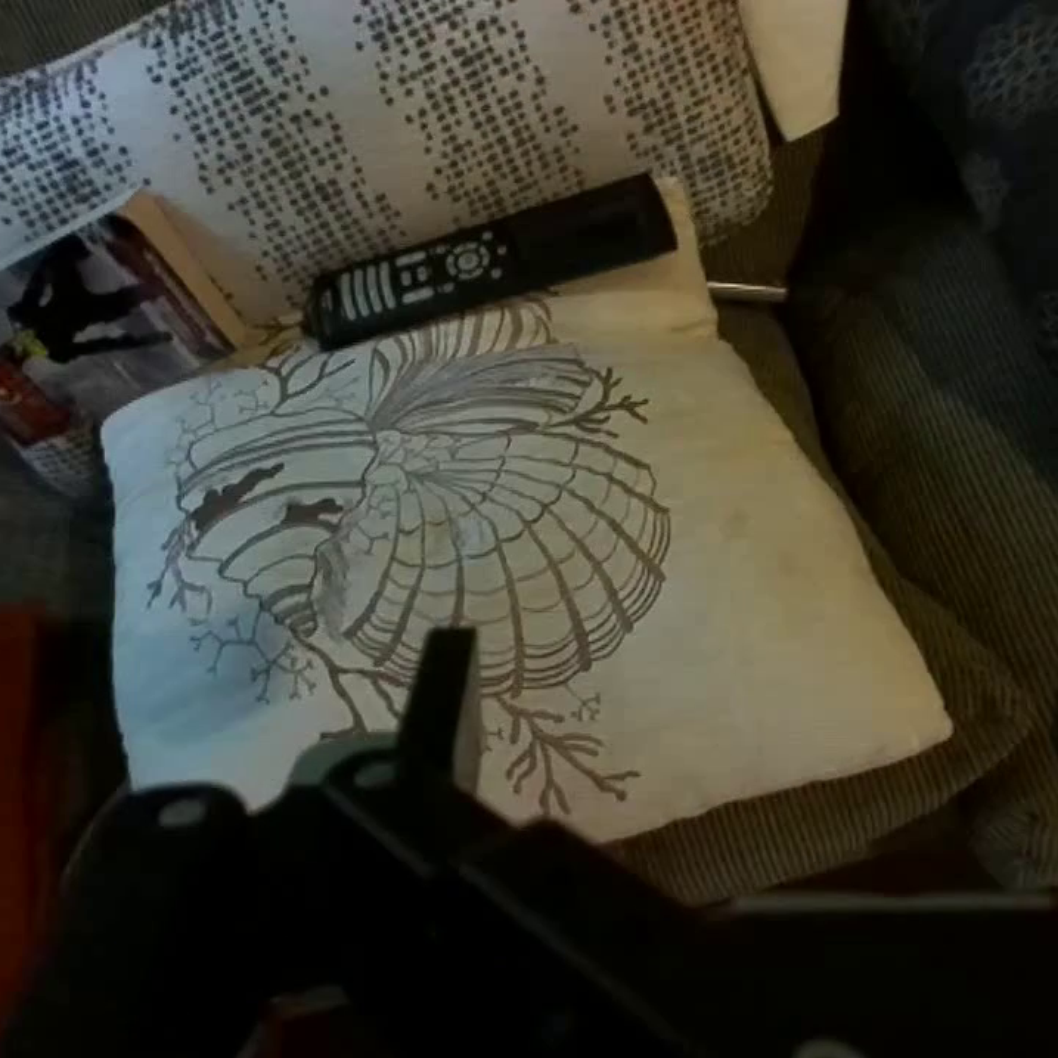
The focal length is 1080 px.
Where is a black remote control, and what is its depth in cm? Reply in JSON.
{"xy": [601, 230], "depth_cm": 66.1}
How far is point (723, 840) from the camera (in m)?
0.599
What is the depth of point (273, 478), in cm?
60.2
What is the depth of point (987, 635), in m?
0.659
